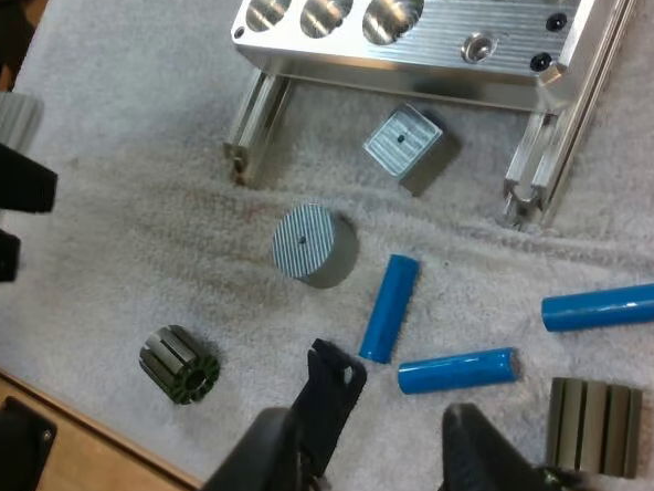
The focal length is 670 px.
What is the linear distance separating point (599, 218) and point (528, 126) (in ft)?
0.205

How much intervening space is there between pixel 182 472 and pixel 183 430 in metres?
0.028

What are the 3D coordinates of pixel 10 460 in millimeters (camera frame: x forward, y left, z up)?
(527, 246, -167)

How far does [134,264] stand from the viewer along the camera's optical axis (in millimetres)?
552

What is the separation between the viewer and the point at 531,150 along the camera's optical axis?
1.203ft

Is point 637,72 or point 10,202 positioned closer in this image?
point 10,202

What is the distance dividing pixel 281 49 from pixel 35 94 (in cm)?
38.4

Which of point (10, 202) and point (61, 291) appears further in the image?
point (61, 291)

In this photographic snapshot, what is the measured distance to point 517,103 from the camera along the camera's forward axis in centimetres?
37.1

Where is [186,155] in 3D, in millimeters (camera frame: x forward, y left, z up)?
(557, 115, 74)

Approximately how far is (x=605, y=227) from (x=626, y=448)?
11.6 centimetres

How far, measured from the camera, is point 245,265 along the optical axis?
486mm

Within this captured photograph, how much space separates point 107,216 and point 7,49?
143.5 centimetres

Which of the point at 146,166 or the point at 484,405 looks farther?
the point at 146,166

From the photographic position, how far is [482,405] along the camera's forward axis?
0.361 m

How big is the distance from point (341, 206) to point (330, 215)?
29mm

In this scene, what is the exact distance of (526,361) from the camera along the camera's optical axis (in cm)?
35.6

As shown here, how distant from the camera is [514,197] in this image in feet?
1.222

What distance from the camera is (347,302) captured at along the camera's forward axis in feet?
1.406

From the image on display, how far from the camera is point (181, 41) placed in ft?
1.982

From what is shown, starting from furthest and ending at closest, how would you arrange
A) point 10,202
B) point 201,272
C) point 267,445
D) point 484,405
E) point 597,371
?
point 201,272 → point 484,405 → point 597,371 → point 10,202 → point 267,445

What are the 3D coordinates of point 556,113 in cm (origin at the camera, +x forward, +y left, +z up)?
(36.3, -12.3, 7.1)

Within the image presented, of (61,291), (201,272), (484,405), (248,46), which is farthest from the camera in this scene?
(61,291)
